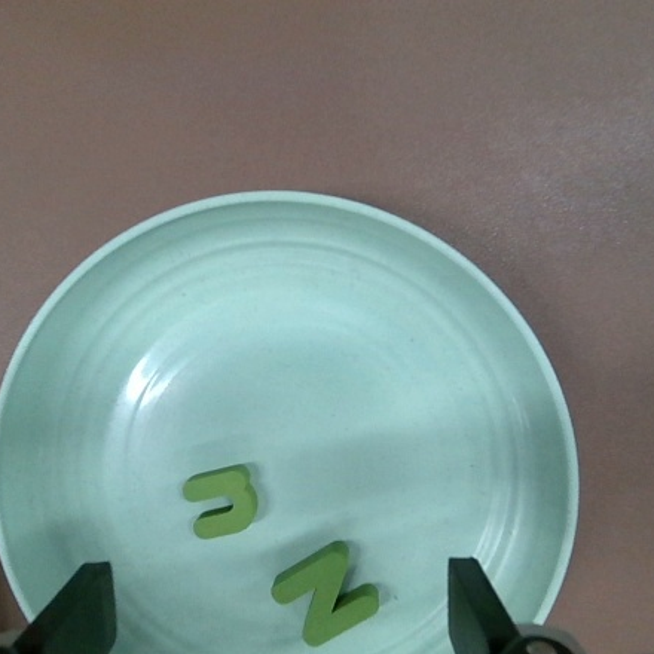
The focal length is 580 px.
the smaller green letter at x=243, y=503 gripper-relative location = left 2 centimeters, up 0 centimeters, forward 5 centimeters
